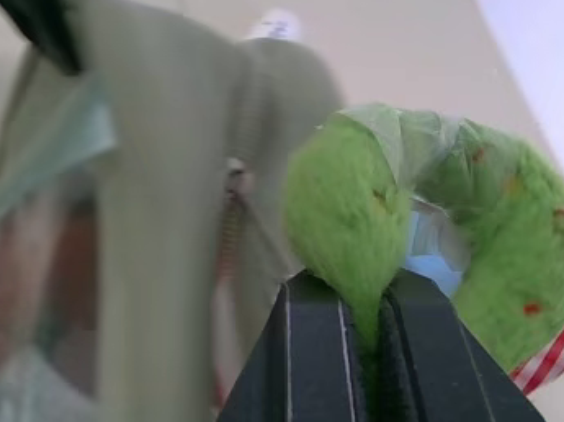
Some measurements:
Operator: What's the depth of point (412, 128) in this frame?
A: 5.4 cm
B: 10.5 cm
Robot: B: 10.5 cm
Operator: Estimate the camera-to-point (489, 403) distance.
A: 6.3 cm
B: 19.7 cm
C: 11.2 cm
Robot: A: 6.3 cm
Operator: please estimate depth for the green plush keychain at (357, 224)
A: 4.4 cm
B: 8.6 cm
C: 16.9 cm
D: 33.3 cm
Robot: B: 8.6 cm
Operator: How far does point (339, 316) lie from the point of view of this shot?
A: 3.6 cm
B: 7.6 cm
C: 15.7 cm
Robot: B: 7.6 cm
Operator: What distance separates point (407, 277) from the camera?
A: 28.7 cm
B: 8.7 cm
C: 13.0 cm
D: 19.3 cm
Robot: B: 8.7 cm
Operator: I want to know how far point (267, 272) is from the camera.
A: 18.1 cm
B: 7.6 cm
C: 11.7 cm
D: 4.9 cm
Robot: C: 11.7 cm
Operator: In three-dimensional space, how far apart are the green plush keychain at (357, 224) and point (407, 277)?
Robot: 1.0 cm
